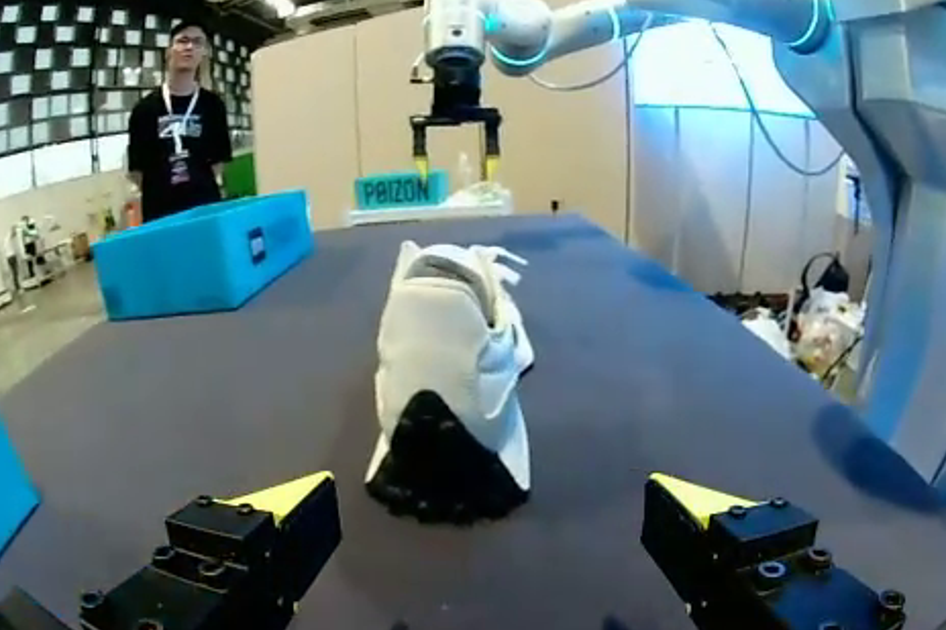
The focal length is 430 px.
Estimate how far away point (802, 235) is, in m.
2.203
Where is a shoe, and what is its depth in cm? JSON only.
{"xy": [449, 461], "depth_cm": 20.3}
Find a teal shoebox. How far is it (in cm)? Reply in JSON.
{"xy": [196, 261], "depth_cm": 50.8}
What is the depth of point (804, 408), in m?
0.273
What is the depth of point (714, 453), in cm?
24.5
